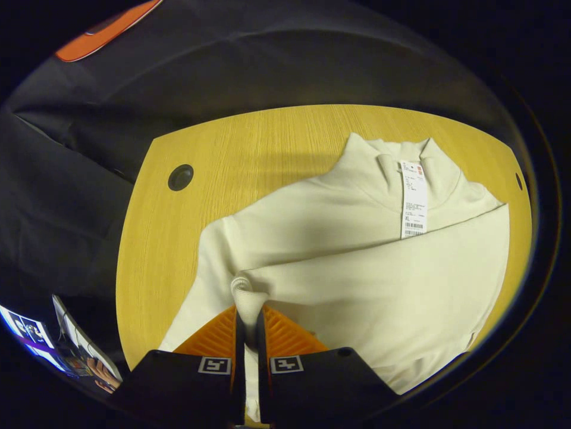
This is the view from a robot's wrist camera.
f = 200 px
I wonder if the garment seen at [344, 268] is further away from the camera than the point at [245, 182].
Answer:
No
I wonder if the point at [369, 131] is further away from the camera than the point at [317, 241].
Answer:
Yes
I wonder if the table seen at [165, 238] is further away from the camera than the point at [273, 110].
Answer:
No
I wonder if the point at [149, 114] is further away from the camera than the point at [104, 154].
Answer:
No
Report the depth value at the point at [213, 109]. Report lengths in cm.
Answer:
31.5 centimetres
